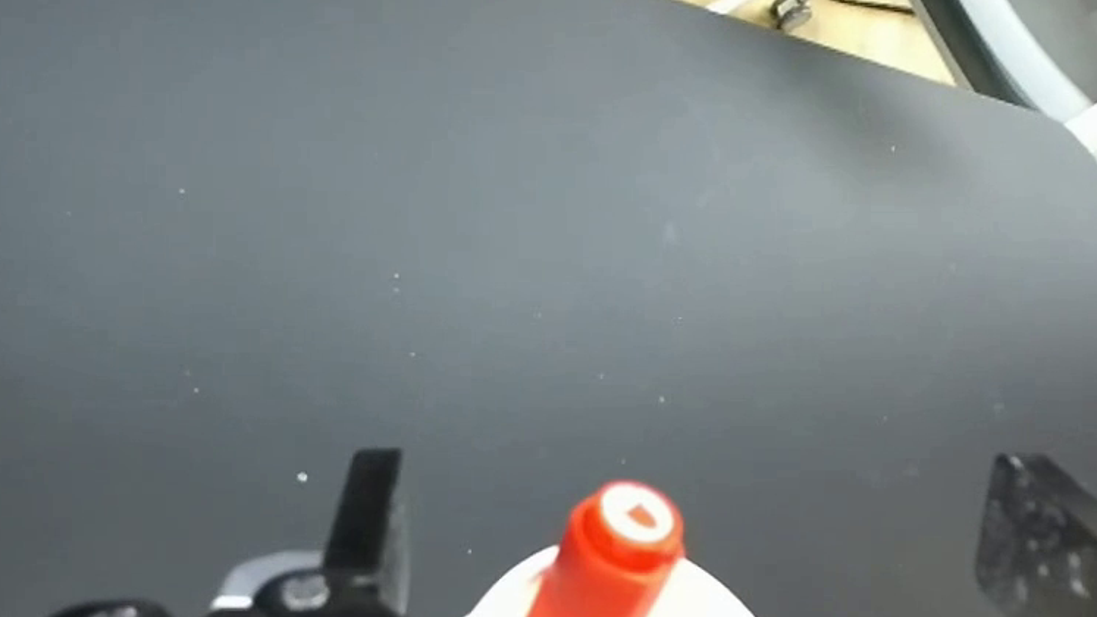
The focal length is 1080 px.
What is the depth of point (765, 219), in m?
0.45
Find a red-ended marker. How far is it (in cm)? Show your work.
Location: (621, 545)
Opposite edges: (553, 561), (645, 614)
Span in the image = √((645 − 553)² + (614 − 561)²) = 106 px
True span ≈ 1.4 cm
Depth = focal length × true span / span in the image = 1080 × 1.4 / 106 = 14.3 cm
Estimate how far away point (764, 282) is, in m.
0.44
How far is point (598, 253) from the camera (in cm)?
38.7
